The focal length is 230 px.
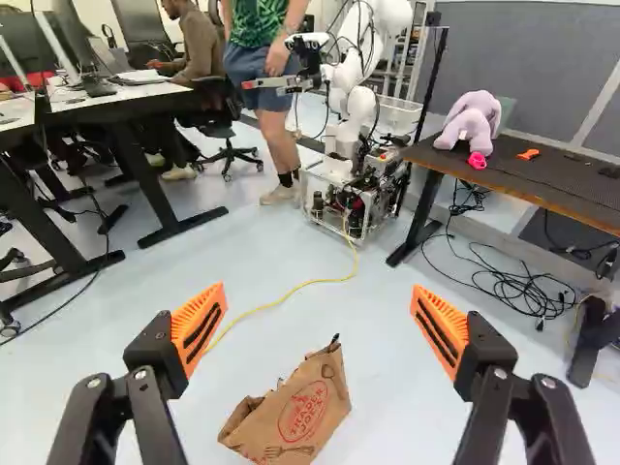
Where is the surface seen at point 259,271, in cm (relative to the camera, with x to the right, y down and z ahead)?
(-33.0, 16.6, 128.1)

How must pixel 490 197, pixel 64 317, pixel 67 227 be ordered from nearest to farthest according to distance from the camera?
pixel 64 317, pixel 490 197, pixel 67 227

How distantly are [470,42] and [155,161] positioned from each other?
2383 mm

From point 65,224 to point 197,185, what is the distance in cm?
92.9

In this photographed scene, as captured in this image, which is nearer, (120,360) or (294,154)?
(120,360)

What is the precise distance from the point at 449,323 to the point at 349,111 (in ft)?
3.942

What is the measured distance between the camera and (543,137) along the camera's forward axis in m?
1.096

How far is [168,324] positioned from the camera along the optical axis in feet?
0.433

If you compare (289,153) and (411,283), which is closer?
(411,283)

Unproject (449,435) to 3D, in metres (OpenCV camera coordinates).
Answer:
(0.438, 0.648, 0.755)

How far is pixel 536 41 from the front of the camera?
95.9 cm

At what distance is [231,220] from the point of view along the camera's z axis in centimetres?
163.4

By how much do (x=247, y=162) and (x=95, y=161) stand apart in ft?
5.358

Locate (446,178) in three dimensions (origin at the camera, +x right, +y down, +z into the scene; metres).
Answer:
(0.761, -0.377, 1.380)

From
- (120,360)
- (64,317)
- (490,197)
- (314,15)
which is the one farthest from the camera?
(314,15)

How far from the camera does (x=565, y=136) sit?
1037mm

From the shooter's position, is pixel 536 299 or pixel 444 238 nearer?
pixel 536 299

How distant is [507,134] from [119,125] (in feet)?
6.181

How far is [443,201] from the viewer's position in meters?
1.519

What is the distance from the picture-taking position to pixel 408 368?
35.97 inches

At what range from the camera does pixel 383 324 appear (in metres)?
1.055

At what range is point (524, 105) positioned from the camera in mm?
1092

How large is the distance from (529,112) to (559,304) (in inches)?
37.54
